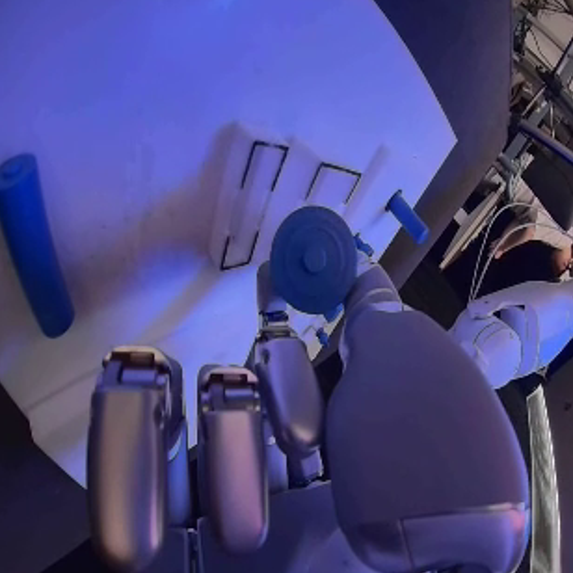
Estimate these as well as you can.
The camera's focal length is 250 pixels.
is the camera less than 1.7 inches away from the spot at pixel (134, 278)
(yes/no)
no

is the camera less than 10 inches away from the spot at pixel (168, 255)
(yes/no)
yes

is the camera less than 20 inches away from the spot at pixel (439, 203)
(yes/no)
yes

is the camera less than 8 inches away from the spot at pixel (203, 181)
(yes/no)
yes

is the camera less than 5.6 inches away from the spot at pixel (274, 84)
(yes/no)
yes

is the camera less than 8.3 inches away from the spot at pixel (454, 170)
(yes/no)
no

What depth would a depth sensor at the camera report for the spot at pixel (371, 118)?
5.5 inches

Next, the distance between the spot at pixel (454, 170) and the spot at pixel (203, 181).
14.8 inches

